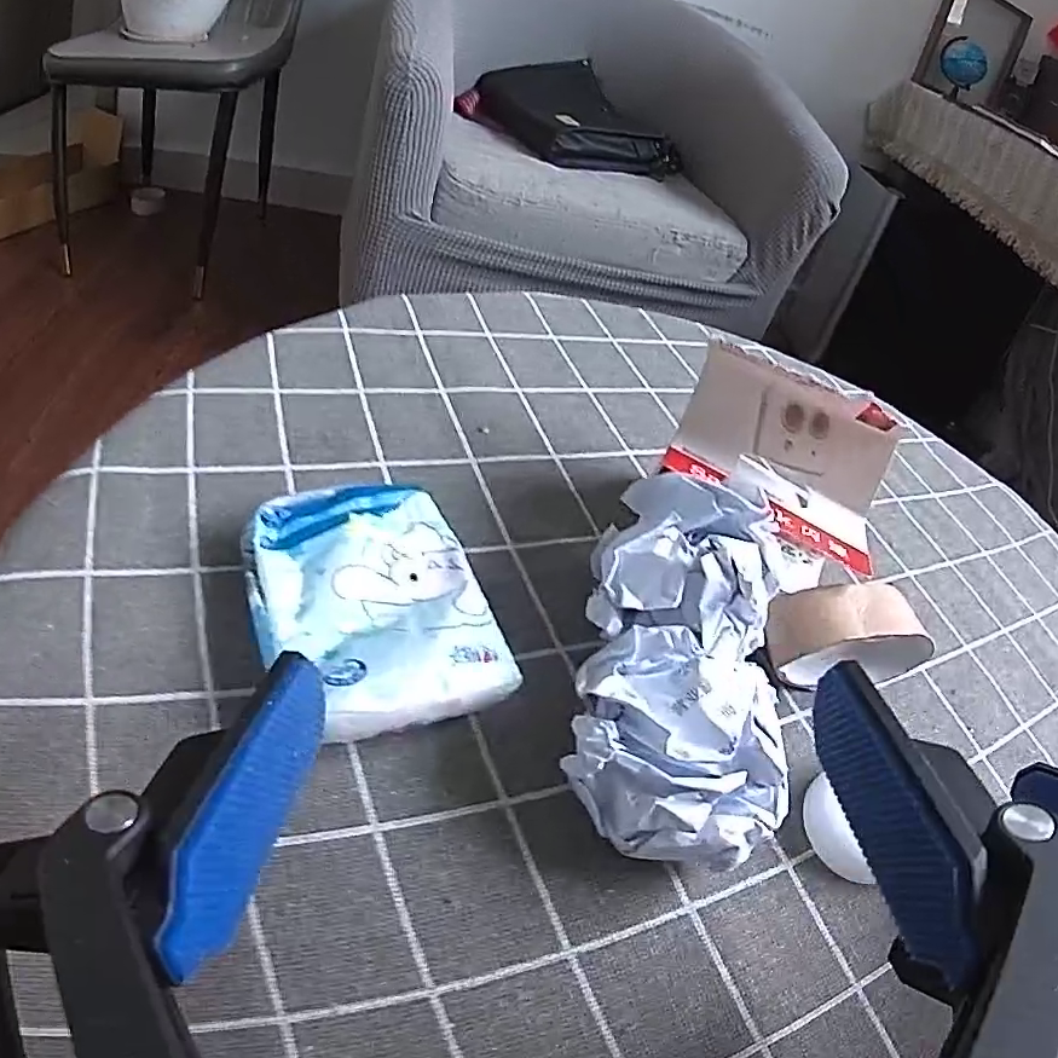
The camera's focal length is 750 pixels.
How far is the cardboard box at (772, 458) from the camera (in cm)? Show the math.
Actual size: about 7.5 cm
Opposite edges: (680, 419), (871, 500)
Apparent size = sqrt((871 - 680)^2 + (500 - 419)^2) = 207 px
Depth = focal length * actual size / apparent size = 750 * 7.5 / 207 = 27.2 cm
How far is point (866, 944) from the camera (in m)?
0.156
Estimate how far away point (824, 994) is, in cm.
14.3
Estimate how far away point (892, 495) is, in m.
0.327
